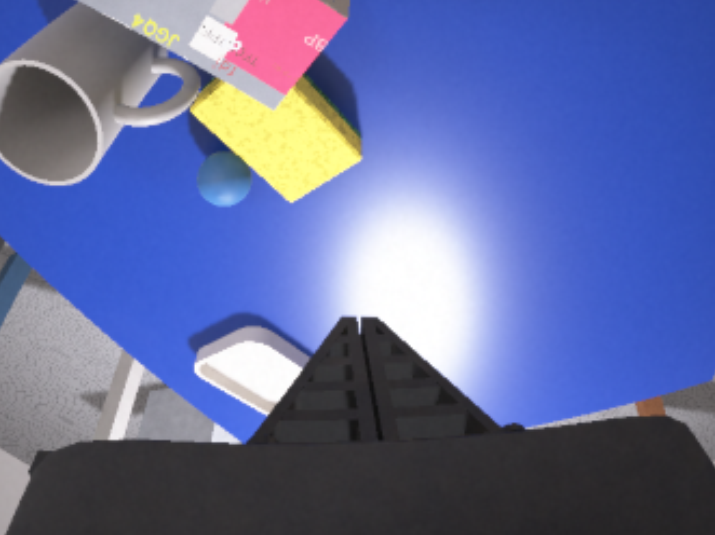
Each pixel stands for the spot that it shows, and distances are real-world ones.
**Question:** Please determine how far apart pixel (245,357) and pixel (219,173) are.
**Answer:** 11 inches

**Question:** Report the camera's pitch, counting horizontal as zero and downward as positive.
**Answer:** 43 degrees

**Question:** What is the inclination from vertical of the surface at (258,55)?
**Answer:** 90 degrees

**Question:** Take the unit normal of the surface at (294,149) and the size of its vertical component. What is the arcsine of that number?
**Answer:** 90 degrees

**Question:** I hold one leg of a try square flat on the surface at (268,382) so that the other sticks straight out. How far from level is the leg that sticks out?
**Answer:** 90 degrees

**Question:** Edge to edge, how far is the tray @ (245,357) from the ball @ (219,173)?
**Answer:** 7 inches

